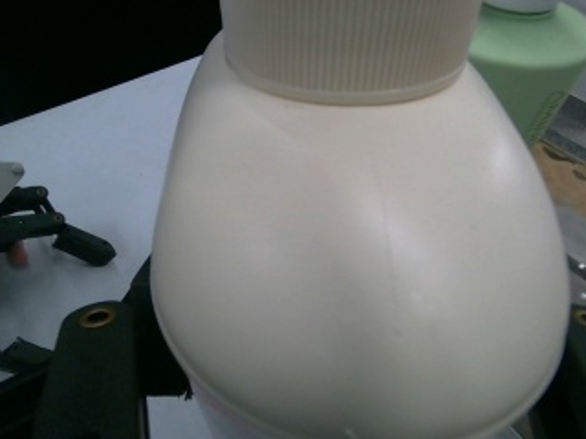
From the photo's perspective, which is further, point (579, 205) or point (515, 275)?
point (579, 205)

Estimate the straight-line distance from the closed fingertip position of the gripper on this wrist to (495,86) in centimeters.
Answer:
10.9

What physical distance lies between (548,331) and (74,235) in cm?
29.2

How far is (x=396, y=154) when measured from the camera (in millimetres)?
64

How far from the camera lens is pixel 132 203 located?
345 mm

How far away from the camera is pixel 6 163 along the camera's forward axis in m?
0.21

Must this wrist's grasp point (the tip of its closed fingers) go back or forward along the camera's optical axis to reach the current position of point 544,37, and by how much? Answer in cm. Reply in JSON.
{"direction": "forward", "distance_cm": 4.8}

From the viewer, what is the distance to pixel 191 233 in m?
0.07

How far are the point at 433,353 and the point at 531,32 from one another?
6.27 inches

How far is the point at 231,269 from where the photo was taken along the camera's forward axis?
61 millimetres

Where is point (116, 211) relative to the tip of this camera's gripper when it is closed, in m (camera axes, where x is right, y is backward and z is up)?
(-0.159, -0.227, 0.014)

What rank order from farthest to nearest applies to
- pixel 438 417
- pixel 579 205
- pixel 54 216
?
1. pixel 579 205
2. pixel 54 216
3. pixel 438 417

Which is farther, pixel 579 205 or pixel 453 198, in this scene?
pixel 579 205

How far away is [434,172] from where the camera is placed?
64 mm

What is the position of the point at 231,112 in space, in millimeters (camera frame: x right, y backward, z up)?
(-11, -70, 19)

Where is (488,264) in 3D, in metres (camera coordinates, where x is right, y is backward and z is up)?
(0.030, -0.062, -0.007)

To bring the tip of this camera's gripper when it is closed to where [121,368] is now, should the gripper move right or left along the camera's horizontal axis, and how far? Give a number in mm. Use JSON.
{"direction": "left", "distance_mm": 34}

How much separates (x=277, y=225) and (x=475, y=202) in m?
0.03

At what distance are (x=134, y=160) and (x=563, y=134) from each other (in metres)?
1.56

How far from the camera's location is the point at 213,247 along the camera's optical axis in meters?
0.06

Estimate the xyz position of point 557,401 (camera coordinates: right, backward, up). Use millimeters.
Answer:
(48, -73, -33)

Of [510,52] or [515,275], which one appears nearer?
[515,275]

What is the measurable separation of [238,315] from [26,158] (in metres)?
0.41

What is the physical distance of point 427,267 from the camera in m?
0.06

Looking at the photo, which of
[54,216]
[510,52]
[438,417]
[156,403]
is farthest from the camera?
[54,216]

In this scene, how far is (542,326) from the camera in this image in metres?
0.07
